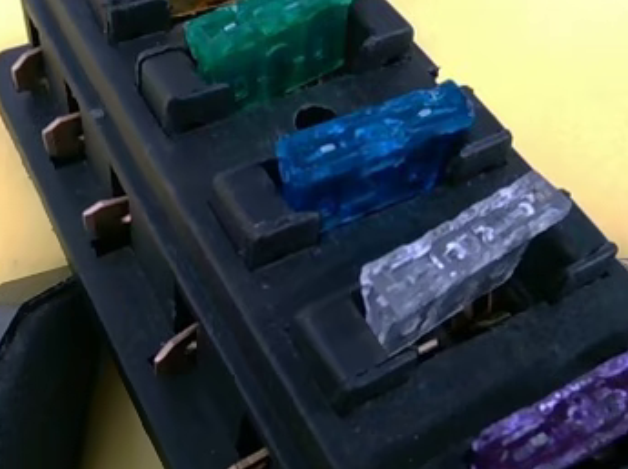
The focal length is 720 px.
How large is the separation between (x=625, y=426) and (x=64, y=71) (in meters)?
0.080

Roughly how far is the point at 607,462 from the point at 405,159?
35 mm

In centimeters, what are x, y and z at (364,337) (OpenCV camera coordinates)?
(0.5, 1.0, 6.8)

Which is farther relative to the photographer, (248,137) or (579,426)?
(248,137)

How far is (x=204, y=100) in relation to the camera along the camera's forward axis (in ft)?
0.270

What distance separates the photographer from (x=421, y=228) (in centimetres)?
7.8

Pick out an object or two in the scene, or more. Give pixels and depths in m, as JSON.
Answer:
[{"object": "fuse box", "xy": [312, 320], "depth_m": 0.068}]

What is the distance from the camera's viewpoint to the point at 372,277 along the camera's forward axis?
6.8 centimetres

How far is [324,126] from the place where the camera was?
7.5 centimetres

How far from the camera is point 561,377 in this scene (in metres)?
0.069

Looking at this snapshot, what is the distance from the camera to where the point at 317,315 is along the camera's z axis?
6.8 centimetres

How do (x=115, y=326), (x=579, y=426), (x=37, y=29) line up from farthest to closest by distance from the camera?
(x=37, y=29)
(x=115, y=326)
(x=579, y=426)

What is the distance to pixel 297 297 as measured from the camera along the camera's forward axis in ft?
0.237

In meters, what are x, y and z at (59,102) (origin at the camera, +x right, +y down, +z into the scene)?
(-0.037, -0.019, 0.102)

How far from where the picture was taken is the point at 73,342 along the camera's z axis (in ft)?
0.284

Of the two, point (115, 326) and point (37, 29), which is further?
point (37, 29)
